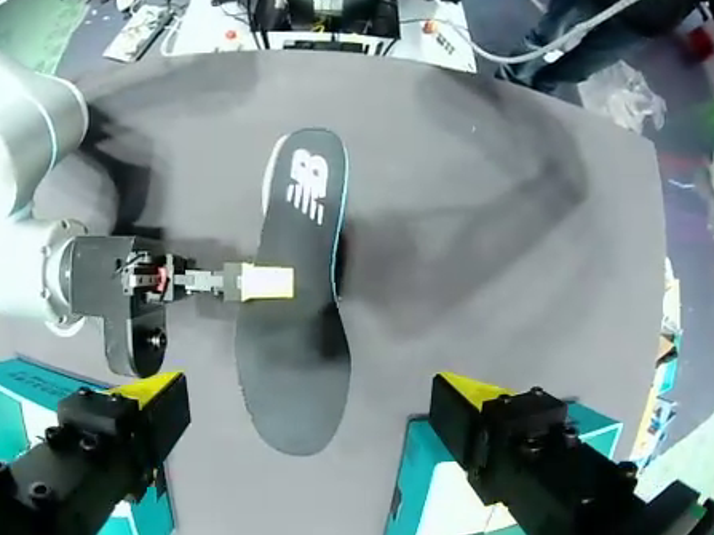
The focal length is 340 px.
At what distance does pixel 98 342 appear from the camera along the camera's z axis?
43.5cm

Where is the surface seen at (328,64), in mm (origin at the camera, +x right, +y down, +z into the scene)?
(-42, -343, 499)

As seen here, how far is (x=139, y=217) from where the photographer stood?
453 mm

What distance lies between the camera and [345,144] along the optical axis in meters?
0.50

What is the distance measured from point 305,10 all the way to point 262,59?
0.41 meters

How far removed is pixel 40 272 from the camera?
17.7cm

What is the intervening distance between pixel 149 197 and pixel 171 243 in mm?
89

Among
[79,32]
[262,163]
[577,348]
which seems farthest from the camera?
[79,32]

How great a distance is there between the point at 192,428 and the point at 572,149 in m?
0.86

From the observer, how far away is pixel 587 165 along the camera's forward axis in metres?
0.56

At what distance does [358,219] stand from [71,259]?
0.38m

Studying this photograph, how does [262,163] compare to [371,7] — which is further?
[371,7]

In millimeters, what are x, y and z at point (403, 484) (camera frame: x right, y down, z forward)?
(81, 343, 453)

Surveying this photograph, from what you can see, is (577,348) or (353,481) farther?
(577,348)

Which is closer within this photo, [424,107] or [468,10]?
[424,107]

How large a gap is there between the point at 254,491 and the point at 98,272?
461 mm

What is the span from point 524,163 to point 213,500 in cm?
81.1

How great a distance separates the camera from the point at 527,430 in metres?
0.07

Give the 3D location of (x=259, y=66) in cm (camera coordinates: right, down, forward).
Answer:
(-15.9, -34.3, 48.5)

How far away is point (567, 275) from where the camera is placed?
1.774ft

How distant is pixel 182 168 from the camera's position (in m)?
0.47

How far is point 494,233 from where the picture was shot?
0.52m

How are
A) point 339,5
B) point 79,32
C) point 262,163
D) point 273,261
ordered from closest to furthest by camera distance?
point 273,261 → point 262,163 → point 339,5 → point 79,32
